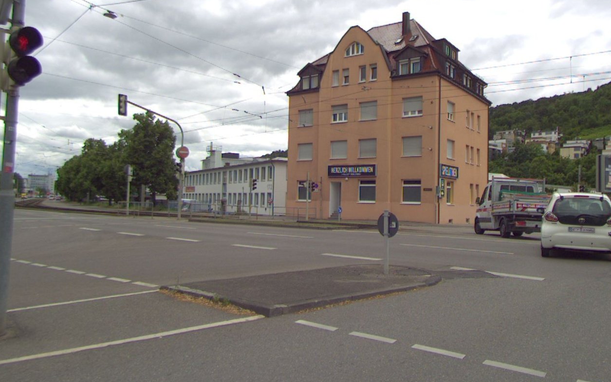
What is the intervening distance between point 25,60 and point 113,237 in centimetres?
996

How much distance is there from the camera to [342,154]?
141 ft

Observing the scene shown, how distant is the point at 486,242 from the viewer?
42.4 feet

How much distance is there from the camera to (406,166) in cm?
3933

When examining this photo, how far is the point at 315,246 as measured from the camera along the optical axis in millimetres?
11832

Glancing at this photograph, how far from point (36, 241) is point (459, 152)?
37123mm

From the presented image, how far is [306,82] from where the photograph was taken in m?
46.2

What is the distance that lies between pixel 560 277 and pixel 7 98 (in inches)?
319

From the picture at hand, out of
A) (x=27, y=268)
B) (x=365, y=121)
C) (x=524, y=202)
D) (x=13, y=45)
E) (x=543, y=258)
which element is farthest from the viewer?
(x=365, y=121)

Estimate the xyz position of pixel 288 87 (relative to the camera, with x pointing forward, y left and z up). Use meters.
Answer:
(46.87, 1.56, 9.72)

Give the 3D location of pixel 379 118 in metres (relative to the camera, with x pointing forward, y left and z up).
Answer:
(40.68, -6.41, 5.98)

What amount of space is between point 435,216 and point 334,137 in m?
11.5

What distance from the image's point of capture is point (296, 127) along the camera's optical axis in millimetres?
46528

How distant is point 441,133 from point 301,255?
1262 inches

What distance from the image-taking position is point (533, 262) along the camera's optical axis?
9.37 m

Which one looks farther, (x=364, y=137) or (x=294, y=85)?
(x=294, y=85)

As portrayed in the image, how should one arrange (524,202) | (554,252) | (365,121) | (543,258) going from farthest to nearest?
(365,121), (524,202), (554,252), (543,258)

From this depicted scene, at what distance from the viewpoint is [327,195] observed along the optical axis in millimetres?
43907

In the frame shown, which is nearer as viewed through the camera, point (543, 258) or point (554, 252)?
point (543, 258)

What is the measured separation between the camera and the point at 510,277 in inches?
308

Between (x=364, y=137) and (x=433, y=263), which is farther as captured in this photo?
(x=364, y=137)

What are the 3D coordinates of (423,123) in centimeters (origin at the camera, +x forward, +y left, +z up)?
(3856, -960, 528)

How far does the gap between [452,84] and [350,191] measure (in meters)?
12.6
